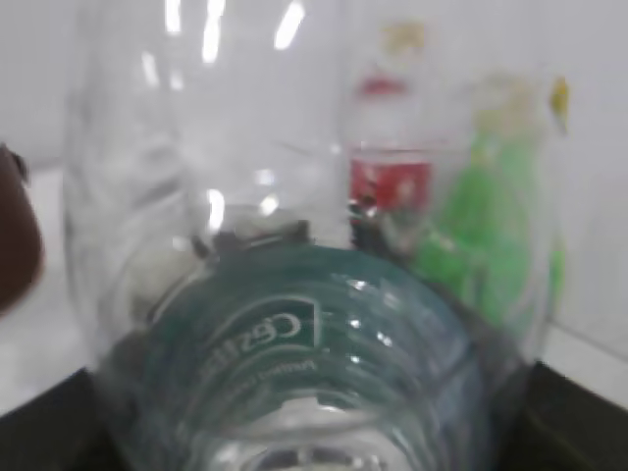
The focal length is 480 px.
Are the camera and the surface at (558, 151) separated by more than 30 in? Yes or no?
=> No.
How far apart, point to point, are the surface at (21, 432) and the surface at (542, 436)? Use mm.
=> 66 mm.
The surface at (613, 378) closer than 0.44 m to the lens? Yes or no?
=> Yes.
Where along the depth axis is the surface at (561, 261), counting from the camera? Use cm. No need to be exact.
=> 38 cm.
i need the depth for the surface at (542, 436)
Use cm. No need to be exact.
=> 6 cm.
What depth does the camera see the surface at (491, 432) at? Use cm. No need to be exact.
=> 7 cm.
